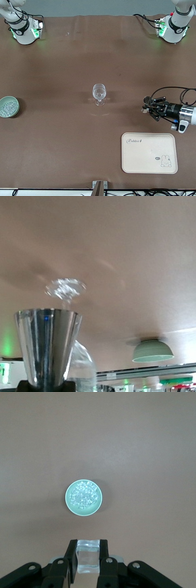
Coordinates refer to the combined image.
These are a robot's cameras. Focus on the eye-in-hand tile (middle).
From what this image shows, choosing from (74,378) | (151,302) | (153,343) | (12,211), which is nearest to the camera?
(12,211)

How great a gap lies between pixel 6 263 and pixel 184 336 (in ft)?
2.277

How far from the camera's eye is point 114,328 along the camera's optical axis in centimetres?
71.1

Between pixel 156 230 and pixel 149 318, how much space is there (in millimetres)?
361

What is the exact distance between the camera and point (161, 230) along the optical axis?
12.82 inches

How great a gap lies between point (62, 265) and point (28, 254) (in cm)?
5.5

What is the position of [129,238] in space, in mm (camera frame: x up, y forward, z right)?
(68, 335, 38)

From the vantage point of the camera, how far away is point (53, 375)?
13.7 cm

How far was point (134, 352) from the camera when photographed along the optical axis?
905mm

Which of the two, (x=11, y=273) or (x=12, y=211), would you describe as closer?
(x=12, y=211)

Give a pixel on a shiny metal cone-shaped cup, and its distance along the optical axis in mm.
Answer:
(47, 353), 135 mm

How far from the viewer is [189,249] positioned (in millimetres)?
373

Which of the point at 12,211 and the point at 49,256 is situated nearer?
the point at 12,211

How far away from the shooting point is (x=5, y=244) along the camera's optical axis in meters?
0.312

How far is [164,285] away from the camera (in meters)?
0.478

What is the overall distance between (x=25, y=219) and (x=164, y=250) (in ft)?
0.624

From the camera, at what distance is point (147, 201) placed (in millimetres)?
277

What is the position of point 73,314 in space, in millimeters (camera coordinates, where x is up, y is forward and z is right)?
(-12, 144, -14)
